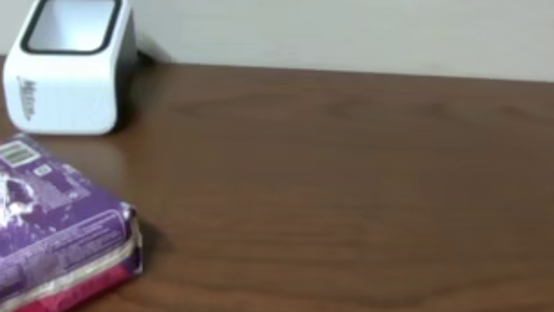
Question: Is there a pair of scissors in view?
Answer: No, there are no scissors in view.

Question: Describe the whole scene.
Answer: A dark brown wood-look surface fills most of the view, with a pale wall behind it. At the left are a white device with a black-edged panel and, nearer the camera, a mostly purple packet with some white and pink. The rest of the surface is empty.

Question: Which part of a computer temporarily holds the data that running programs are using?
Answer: RAM, the main memory

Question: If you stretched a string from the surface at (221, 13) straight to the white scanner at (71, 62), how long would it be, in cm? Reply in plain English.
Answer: They're about 18.5 centimetres apart.

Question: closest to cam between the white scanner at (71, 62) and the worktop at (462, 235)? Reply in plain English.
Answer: The worktop is in front.

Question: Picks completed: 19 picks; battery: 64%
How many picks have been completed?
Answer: 19 picks have been completed.

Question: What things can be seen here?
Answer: White device, purple packet, brown surface, pale wall

